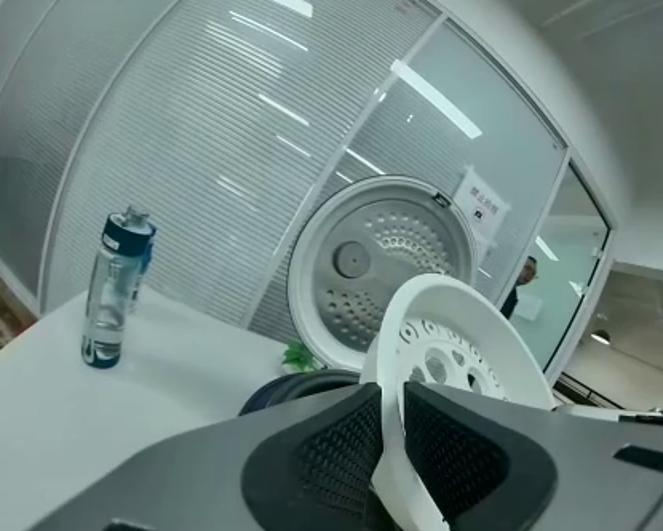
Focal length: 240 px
**i need the depth for the spot at (496, 215)
[cm]**
101.5 cm.

**Estimate the camera's range to the spot at (497, 357). [cm]**
17.2 cm.

**What distance separates the spot at (532, 80) from the camera? [cm]**
88.8 cm.

**Which sits further from the lens, the spot at (302, 170) or the spot at (488, 311)?**
The spot at (302, 170).

